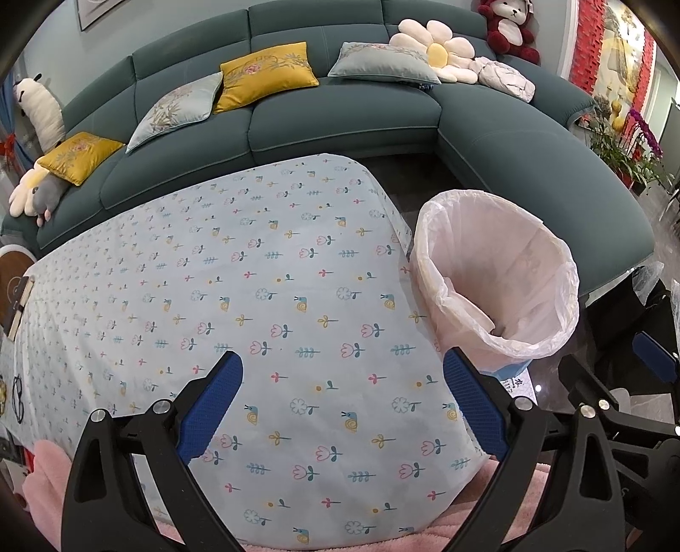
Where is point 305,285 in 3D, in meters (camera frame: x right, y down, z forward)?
(-0.041, 0.011, 0.305)

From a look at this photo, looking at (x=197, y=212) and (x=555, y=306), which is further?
(x=197, y=212)

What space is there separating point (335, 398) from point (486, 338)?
0.514 feet

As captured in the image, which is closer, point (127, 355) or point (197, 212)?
point (127, 355)

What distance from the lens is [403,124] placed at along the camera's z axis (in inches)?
31.12

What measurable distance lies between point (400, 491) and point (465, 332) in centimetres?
16.7

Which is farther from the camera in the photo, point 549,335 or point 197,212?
point 197,212

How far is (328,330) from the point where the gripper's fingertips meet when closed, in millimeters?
144

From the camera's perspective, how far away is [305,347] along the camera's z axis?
0.864 feet

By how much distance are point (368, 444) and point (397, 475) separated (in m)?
0.043

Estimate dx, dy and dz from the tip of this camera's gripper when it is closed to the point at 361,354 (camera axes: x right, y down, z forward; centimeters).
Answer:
(2.1, 4.4, 12.5)

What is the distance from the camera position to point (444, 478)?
17.6 centimetres

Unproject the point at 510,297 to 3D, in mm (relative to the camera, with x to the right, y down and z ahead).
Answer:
(308, 38, 404)

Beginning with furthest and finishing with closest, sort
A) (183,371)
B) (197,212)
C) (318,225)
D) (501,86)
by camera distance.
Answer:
(501,86), (197,212), (318,225), (183,371)

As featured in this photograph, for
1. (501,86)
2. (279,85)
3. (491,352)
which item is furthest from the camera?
(501,86)

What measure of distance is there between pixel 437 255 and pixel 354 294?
0.200 meters

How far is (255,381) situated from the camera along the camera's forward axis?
0.244 m

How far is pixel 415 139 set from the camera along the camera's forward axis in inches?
33.75

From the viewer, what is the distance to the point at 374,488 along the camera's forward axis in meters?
0.179

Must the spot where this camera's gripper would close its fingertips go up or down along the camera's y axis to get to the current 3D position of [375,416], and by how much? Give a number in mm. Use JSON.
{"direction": "down", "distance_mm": 97}

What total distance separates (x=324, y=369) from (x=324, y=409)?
0.041 metres

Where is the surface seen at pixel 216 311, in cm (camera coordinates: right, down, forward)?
(-15.1, 4.3, 29.3)

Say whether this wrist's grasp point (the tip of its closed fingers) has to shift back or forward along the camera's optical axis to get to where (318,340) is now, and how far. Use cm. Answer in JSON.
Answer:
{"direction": "forward", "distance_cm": 13.6}

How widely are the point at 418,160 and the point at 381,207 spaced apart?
3.202 feet

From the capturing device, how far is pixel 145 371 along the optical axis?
0.810 feet

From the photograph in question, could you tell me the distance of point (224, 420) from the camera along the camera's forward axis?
0.219 m

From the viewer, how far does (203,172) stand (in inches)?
30.49
